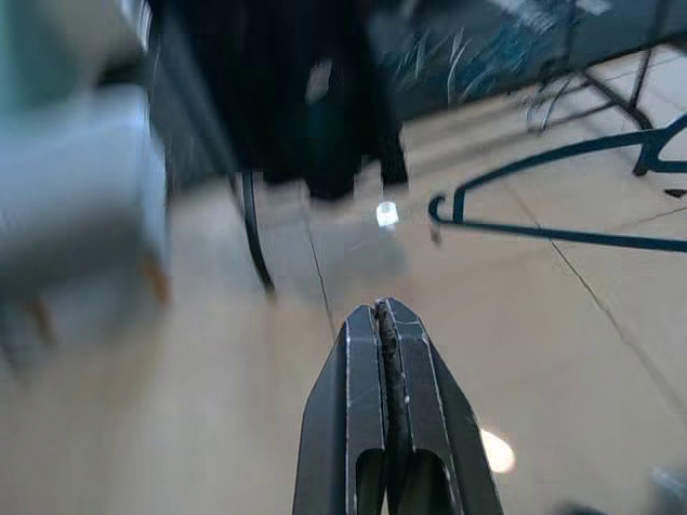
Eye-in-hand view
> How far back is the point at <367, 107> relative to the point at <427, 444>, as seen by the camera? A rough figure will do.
The point at <367, 107> is farther by 32 inches.
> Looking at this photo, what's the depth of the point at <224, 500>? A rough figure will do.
Close to 33 inches.
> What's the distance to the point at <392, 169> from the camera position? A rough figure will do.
Estimated at 38 inches.
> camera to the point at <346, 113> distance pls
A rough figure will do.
Close to 34 inches.
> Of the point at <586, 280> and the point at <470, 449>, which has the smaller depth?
Closer: the point at <470, 449>
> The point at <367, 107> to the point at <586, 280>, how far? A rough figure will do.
Close to 24 inches.
